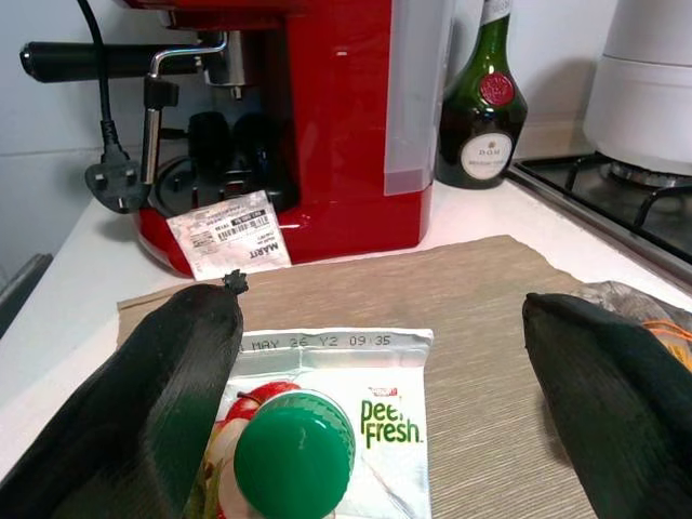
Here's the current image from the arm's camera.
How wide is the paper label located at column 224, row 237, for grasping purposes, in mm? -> 51
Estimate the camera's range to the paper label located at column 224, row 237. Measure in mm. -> 330
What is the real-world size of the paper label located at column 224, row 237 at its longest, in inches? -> 2.8
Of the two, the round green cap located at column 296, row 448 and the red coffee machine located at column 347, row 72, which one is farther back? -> red coffee machine
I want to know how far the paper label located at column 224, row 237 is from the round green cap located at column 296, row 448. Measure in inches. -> 9.9
